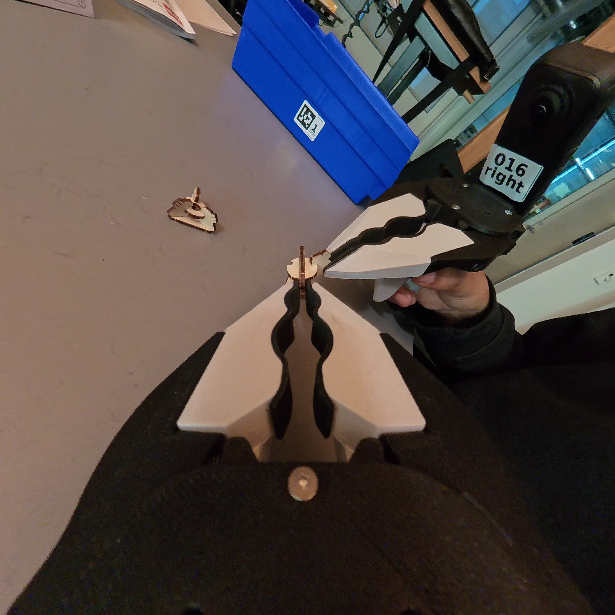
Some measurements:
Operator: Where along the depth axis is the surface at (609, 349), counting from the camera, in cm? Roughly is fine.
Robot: Around 24 centimeters
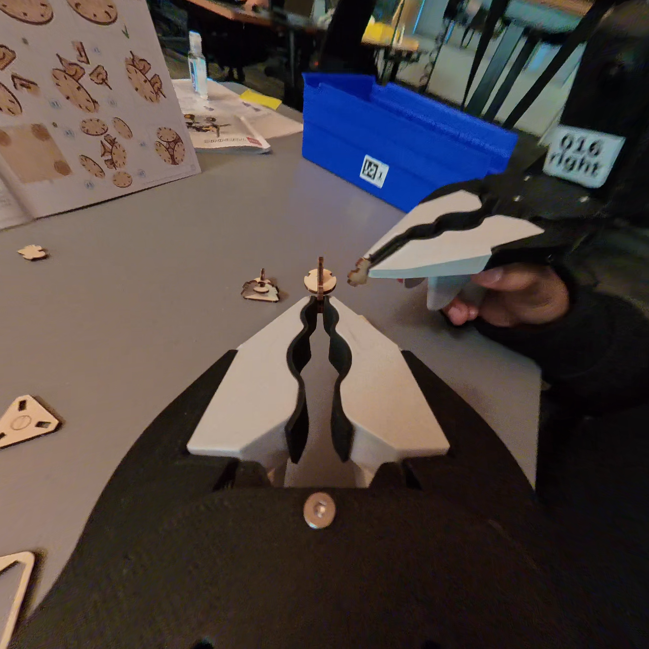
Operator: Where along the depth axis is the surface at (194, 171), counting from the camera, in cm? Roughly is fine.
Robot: Around 34 centimeters
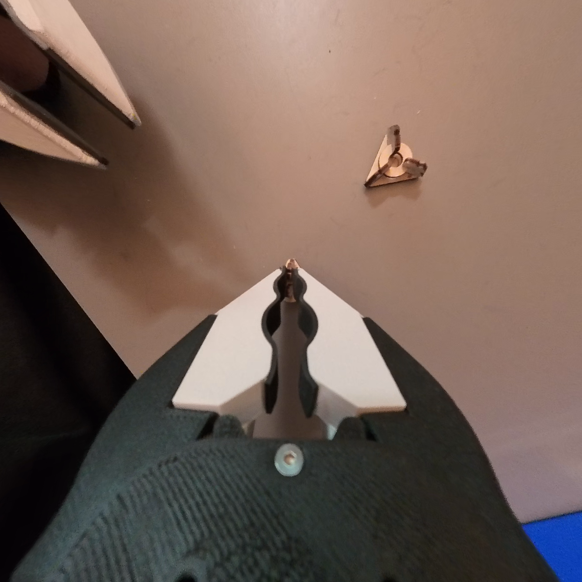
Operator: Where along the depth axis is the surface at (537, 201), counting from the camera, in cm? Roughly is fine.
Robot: Around 14 centimeters
